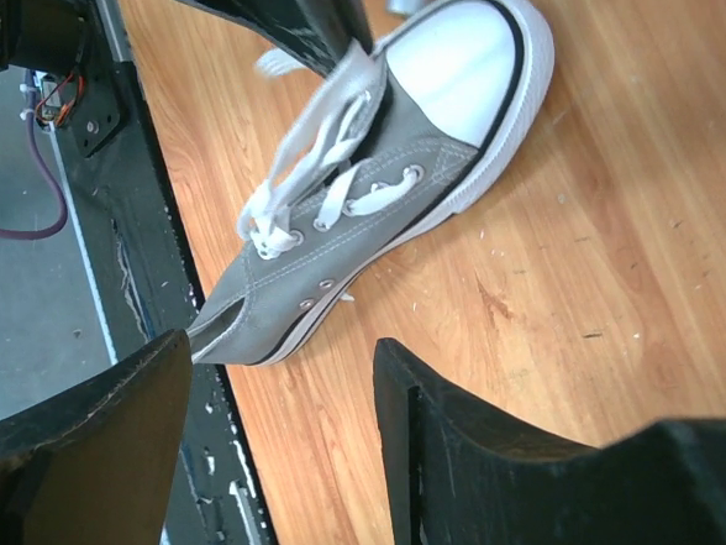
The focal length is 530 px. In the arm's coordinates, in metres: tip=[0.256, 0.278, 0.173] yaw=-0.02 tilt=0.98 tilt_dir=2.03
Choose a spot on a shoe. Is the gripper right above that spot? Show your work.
Shoe: pixel (420, 110)
Where the gripper would land: (463, 302)
Offset right in the picture ≈ -0.004 m
Offset up in the picture ≈ 0.089 m
Picture right, in the arm's axes = (cos(yaw), sin(yaw)) = (cos(-0.02), sin(-0.02)) = (1.000, -0.020)
Picture up, in the arm's axes = (-sin(yaw), cos(yaw)) = (0.020, 1.000)
Move = offset right * picture right + offset up * picture up = -0.004 * (1.000, -0.020) + 0.089 * (0.020, 1.000) = (-0.002, 0.089) m
New position = tip + move = (0.256, 0.278) + (-0.002, 0.089) = (0.254, 0.367) m
Length of the move = sqrt((-0.002)^2 + 0.089^2) = 0.089 m
Lined up (within 0.02 m)? 0.089 >= 0.02, so no
